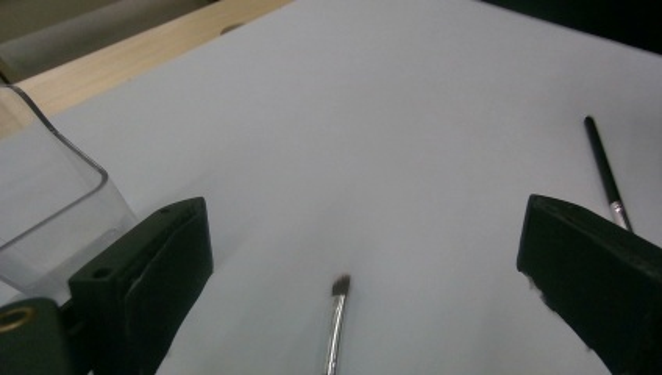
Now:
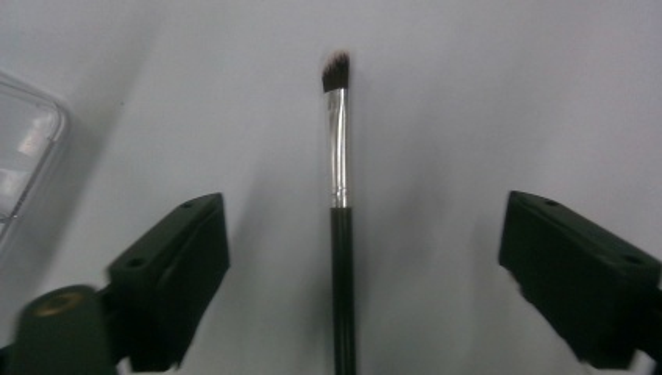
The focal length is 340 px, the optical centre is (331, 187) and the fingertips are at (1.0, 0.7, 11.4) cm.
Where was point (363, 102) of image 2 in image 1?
[355, 307]
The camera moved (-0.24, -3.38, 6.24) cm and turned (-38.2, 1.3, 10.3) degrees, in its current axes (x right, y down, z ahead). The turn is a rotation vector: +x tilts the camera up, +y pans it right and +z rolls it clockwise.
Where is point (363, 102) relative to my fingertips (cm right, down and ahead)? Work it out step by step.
Same point in image 1: (355, 307)
Lens distortion: small
Corrected for the turn = (355, 307) rotated by (38.2, -1.3, -10.3) degrees = (347, 67)
Disparity in y = 67 - 102 = -35 px
Pixels from centre = 67 - 187 = -120 px
Depth = (focal length · move down - pixels from centre · move ahead) / disparity = (340 · (-3.38) - (-120) · 6.24) / (-35) = (-1149.2 - (-748.8)) / (-35) = -400.4 / (-35) = 11.4 cm
Right of the camera = (x - centre x) · depth / focal length = (363 - 331) · 11.4 / 340 = 1.1 cm
Down from the camera = (y - centre y) · depth / focal length = (102 - 187) · 11.4 / 340 = -2.9 cm
From the fingertips = (right, down, depth) - fingertips = (1.1, -2.9, 11.4) - (1.0, 0.7, 11.4) = (0.1, -3.6, 0.0) cm
Between the fingers? no
